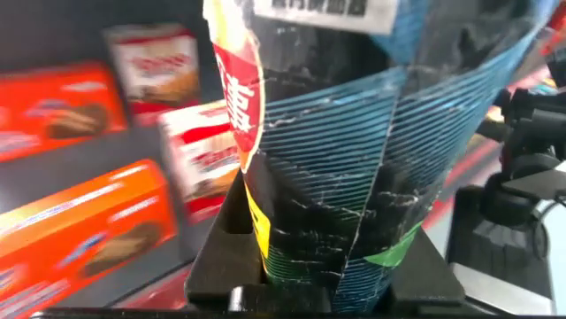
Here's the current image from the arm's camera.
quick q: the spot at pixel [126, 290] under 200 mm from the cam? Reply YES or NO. NO.
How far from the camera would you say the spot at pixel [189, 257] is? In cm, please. Looking through the camera, the spot at pixel [189, 257] is about 33.0 cm away.
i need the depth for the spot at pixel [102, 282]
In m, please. From the viewpoint of this photo, the spot at pixel [102, 282] is 0.293 m away.
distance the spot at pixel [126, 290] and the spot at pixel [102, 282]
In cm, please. distance from the spot at pixel [126, 290] to the spot at pixel [102, 282] is roughly 2.6 cm
